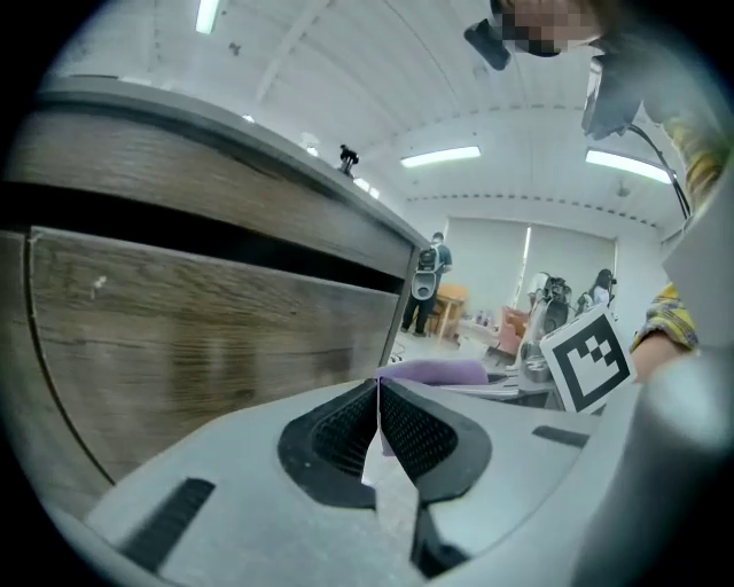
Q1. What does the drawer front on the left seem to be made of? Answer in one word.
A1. Wood

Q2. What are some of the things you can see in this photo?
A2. Wooden drawers, ceiling lights, people, a black-and-white marker, something purple

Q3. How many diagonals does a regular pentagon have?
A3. A regular pentagon has five diagonals.

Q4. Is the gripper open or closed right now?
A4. The gripper looks closed, with its black jaws meeting in the middle.

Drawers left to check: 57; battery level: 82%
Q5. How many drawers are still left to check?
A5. There are 57 drawers left to check.

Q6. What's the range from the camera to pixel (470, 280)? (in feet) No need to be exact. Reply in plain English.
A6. Looks like 10 feet.

